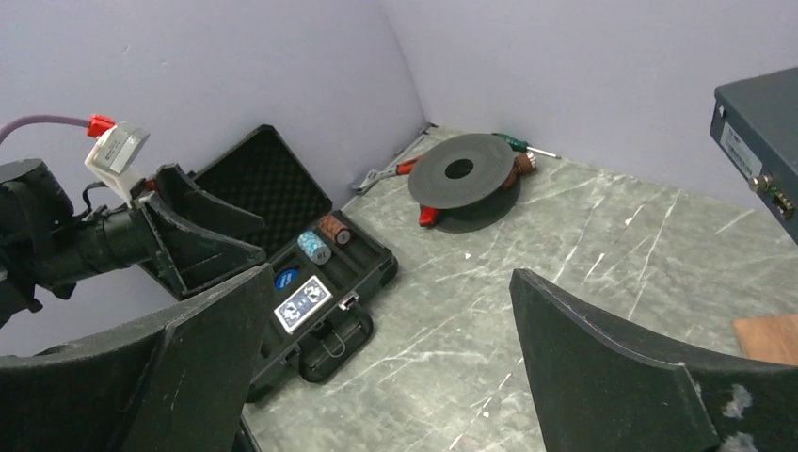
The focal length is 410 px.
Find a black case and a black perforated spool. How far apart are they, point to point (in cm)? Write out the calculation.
Black case: pixel (259, 178), depth ≈ 77.2 cm
Black perforated spool: pixel (461, 169), depth ≈ 77.0 cm
Difference in the image plane ≈ 38.3 cm
Depth difference = 77.2 - 77.0 = 0.2 cm
Straight-line distance = √(difference in the image plane² + depth difference²) = √(38.3² + 0.2²) = 38.3 cm
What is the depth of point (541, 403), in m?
0.116
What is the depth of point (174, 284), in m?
0.390
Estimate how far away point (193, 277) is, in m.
0.403
